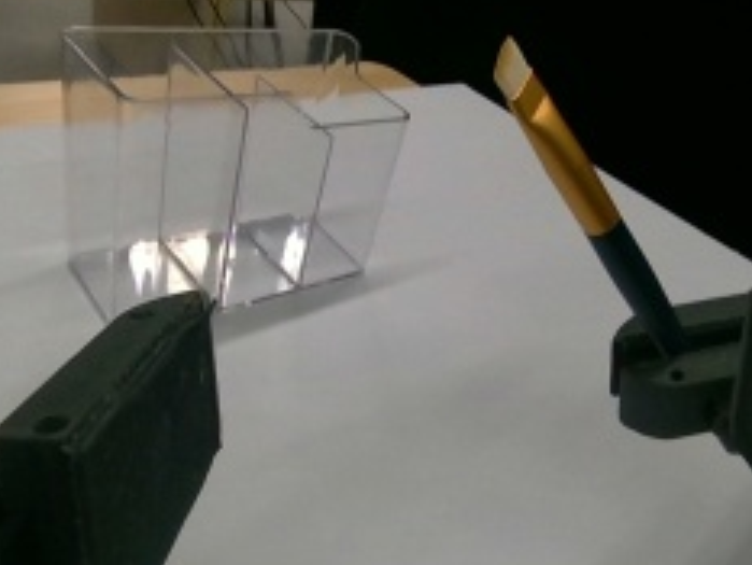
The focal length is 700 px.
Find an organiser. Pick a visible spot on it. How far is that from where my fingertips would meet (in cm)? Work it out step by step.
Where the fingertips would meet: at (463, 337), depth ≈ 11.4 cm
Organiser: at (233, 133), depth ≈ 24.8 cm
Forward = object depth - fingertip depth = 24.8 - 11.4 = 13.4 cm
Right of the fingertips ≈ -7.0 cm
Down from the fingertips ≈ -6.3 cm
Distance = √(forward² + right² + down²) = √(13.4² + (-7.0)² + (-6.3)²) = 16.4 cm
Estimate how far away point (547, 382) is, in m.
0.320
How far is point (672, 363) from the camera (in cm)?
16.1
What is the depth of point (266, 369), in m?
0.282
